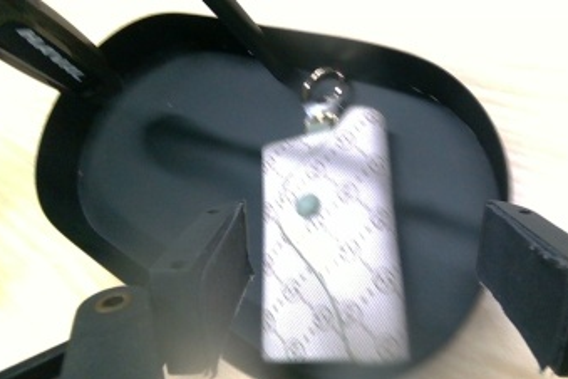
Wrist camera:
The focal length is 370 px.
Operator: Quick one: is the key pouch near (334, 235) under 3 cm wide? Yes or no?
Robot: no
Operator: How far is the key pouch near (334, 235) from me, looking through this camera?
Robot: Its depth is about 15.0 cm.
